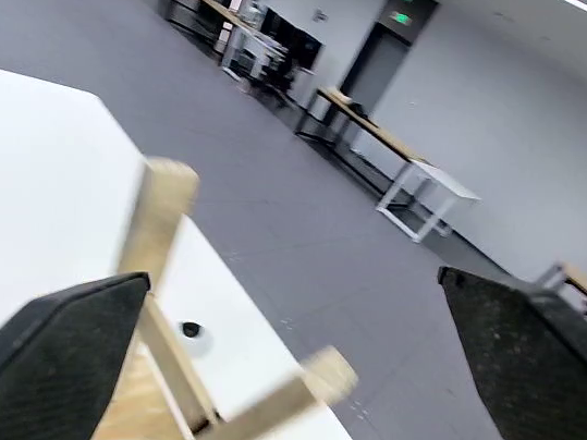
- Find the real distance, not the image one, between the surface at <105, 337> and the surface at <219, 305>. Report lengths in centimeters. No need to be exact.
- ~42 cm
- Checking: how far is the surface at <105, 337> from my camera right now? Report lengths in centimeters. No need to be exact.
- ~8 cm
- Estimate how far from the lens the surface at <516, 422> is. Report lengths in centimeters. No need to be exact.
- ~6 cm
- The surface at <516, 422> from the surface at <63, 435>, distance? Report lengths in centimeters. No need to be exact.
- ~9 cm
- distance camera the surface at <518, 416>
Report lengths in centimeters. No need to be exact.
- ~6 cm
